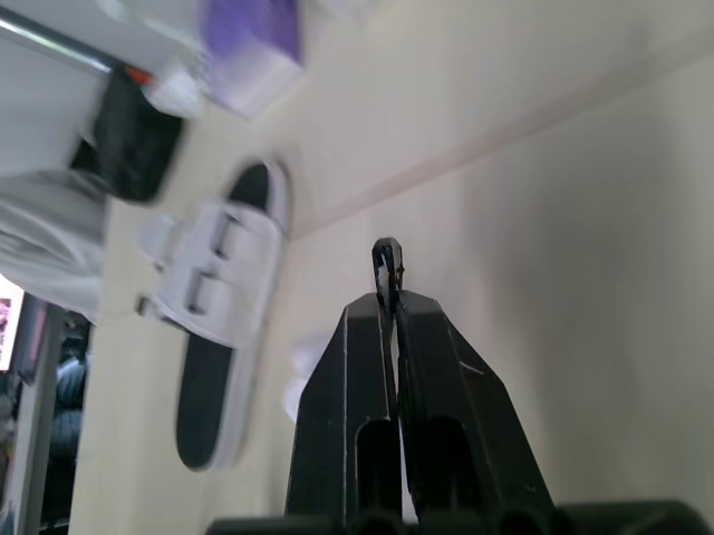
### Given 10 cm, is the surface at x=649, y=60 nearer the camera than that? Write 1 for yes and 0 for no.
0

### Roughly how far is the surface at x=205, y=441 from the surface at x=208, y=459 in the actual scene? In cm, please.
1.3 cm

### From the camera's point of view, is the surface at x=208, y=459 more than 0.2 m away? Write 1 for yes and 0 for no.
1

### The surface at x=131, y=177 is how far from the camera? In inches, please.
20.4 in

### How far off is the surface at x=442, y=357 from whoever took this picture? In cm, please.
7.1 cm

